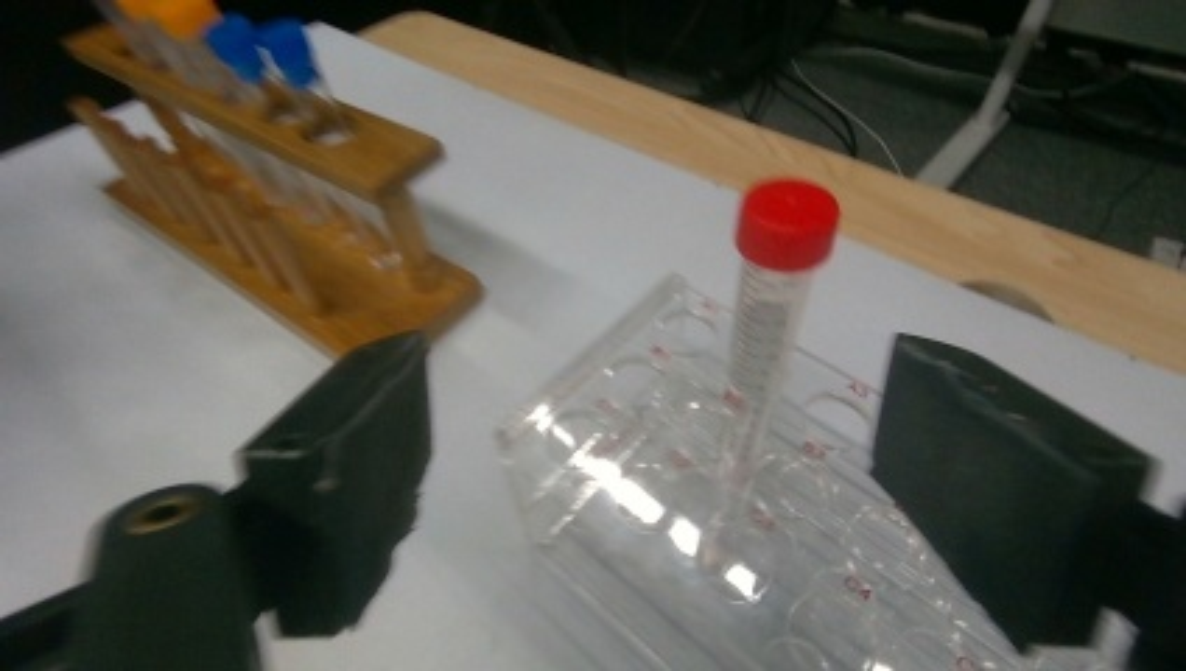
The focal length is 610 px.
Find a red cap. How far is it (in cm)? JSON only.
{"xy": [787, 208], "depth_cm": 12.7}
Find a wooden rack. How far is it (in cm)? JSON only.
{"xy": [314, 244], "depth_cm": 30.3}
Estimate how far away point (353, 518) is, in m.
0.065
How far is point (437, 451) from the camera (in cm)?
23.9
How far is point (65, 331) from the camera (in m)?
0.293
